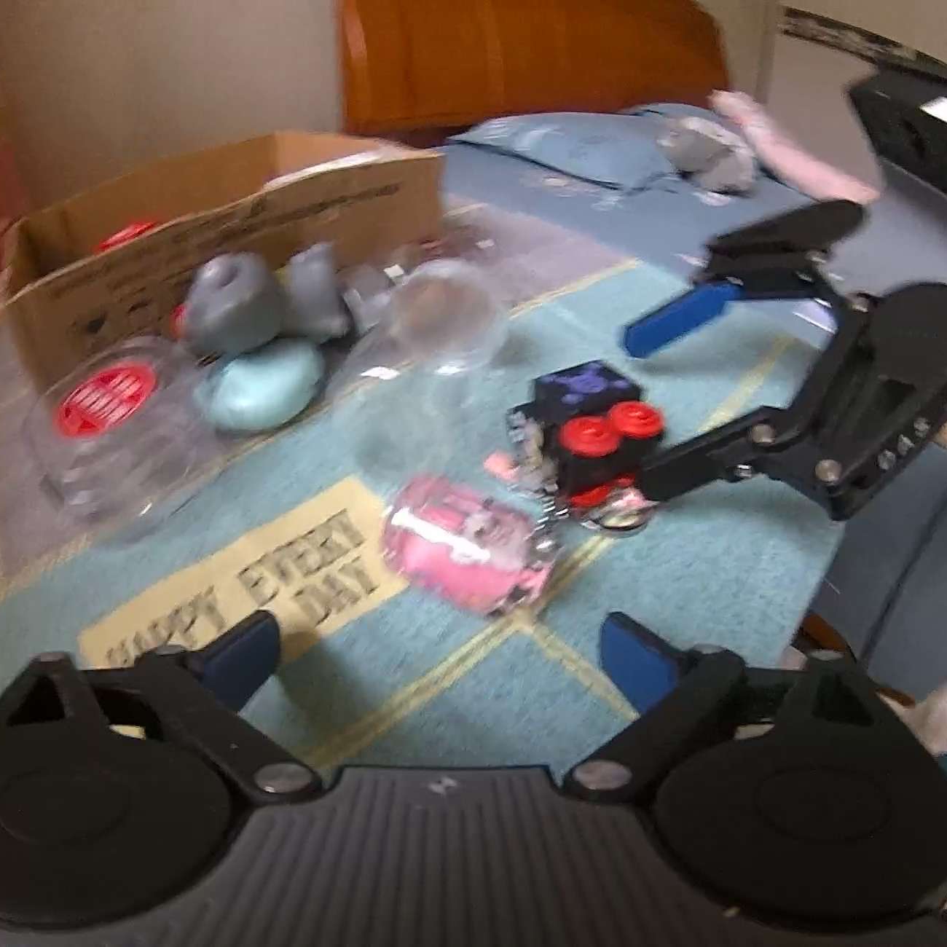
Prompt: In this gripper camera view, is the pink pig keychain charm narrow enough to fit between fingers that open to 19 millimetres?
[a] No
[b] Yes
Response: [a]

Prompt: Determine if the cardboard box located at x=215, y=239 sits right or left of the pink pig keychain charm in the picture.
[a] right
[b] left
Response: [b]

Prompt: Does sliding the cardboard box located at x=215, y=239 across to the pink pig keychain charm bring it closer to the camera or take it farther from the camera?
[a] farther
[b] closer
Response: [b]

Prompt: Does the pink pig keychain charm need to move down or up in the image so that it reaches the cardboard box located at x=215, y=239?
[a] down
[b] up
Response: [b]

